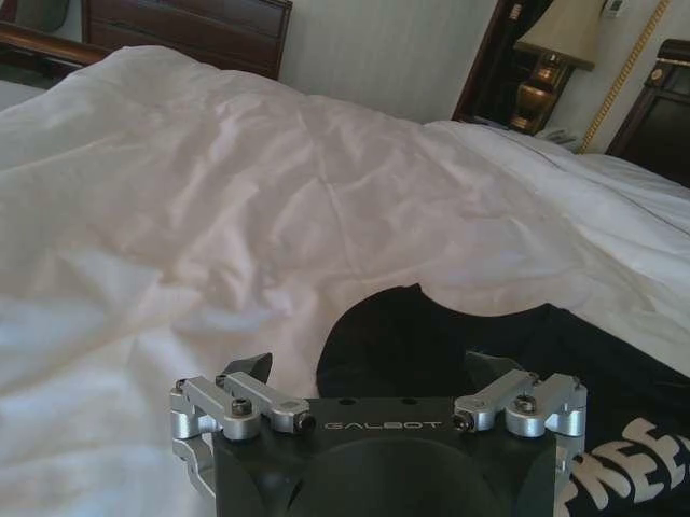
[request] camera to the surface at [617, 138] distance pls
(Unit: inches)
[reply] It's 79.6 inches away.
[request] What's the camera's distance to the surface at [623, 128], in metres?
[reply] That's 1.997 metres.
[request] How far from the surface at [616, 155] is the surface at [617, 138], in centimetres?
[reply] My estimate is 8.3 centimetres.
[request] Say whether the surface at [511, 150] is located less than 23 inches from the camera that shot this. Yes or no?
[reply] No
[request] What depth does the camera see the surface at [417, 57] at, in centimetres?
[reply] Looks like 331.6 centimetres.
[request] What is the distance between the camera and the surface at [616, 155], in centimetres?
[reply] 202.2 centimetres or so.
